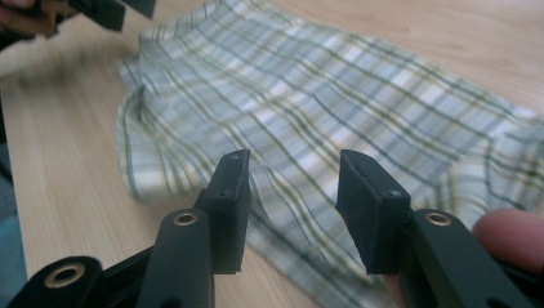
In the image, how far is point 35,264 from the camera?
0.560ft

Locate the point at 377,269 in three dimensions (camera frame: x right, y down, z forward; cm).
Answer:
(2.9, 3.2, 7.7)

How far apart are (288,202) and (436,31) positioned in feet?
0.675

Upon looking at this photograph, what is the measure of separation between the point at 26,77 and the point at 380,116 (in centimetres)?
39.8

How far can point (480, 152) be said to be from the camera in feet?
0.471

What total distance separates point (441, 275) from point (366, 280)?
0.088m

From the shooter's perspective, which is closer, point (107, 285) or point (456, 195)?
point (107, 285)

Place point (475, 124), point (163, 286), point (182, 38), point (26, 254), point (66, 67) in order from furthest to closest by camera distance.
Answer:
point (66, 67)
point (182, 38)
point (26, 254)
point (475, 124)
point (163, 286)

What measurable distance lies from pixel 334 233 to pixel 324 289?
2.8 cm

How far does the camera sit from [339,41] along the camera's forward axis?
0.230 meters

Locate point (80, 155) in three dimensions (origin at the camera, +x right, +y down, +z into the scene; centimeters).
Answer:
(-15.6, 0.1, 22.6)

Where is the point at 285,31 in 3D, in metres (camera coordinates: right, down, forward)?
(0.013, -0.120, 0.274)

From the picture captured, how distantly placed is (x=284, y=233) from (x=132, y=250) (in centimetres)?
9.2

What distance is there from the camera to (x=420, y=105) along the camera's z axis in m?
0.174

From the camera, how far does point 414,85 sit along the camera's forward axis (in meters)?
0.184

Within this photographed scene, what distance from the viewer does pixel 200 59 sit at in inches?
10.96

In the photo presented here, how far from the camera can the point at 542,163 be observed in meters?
0.135

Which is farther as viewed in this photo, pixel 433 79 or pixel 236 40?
pixel 236 40

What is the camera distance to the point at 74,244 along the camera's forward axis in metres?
0.175

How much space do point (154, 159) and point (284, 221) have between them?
88 mm

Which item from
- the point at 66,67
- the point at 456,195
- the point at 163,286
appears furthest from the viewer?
the point at 66,67

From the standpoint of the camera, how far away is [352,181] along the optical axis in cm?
8.9

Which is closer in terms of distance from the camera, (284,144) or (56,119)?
(284,144)
